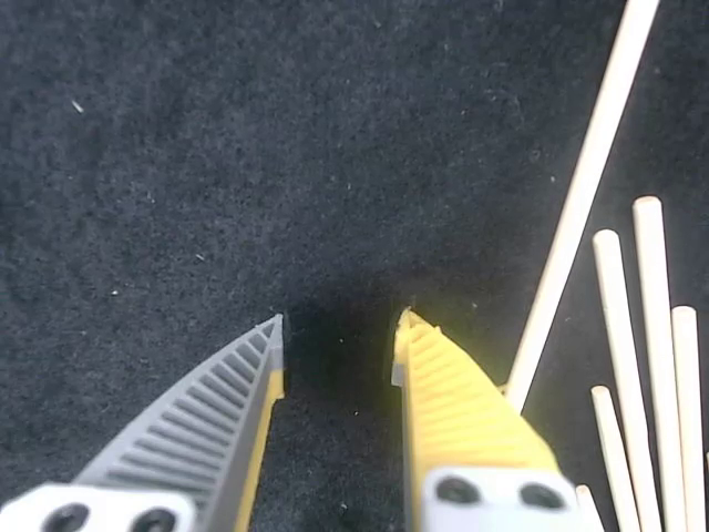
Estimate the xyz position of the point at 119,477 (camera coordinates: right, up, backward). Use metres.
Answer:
(-0.034, -0.033, -0.078)

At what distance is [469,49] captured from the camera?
0.368 feet

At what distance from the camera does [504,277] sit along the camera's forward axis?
0.423 ft

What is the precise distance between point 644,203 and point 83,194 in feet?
0.442

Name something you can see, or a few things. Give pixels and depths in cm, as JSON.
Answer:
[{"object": "long chopstick", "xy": [582, 200], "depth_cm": 12.2}]

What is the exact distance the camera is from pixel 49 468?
0.462 feet

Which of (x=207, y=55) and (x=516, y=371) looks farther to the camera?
(x=516, y=371)

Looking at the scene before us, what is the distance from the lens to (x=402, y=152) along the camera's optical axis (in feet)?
0.389

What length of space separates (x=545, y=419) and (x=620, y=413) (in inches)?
0.85

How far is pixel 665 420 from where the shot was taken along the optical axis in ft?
0.469

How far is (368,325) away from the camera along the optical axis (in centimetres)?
13.2

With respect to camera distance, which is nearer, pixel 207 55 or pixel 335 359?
pixel 207 55

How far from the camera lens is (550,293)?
0.128 metres

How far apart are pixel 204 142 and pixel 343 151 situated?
32 mm

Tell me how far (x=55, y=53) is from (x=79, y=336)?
67 mm

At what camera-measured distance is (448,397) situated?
96 millimetres

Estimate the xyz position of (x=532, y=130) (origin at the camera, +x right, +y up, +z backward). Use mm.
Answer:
(44, 30, -118)
